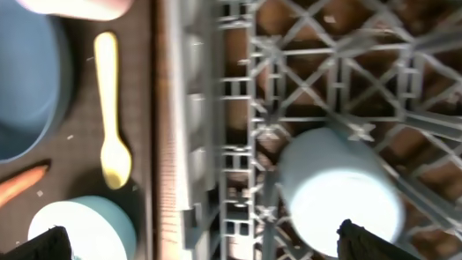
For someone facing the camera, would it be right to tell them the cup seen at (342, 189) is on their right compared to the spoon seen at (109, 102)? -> no
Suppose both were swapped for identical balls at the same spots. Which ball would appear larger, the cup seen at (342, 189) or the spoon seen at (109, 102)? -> the cup
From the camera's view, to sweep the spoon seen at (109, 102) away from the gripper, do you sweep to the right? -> no
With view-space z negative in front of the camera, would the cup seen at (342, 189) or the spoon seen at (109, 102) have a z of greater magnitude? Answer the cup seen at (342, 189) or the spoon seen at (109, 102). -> the spoon
